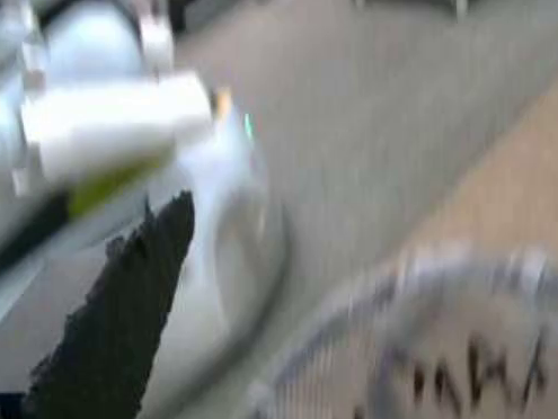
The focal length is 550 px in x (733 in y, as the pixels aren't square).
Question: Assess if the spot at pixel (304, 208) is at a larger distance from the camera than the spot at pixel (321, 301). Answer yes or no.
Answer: yes

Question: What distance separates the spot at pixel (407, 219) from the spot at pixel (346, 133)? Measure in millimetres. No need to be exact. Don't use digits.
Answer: four hundred thirteen millimetres

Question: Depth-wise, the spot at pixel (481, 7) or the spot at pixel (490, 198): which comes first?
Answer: the spot at pixel (490, 198)

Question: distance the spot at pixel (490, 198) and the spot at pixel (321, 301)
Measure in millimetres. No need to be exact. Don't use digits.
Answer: three hundred thirty-five millimetres

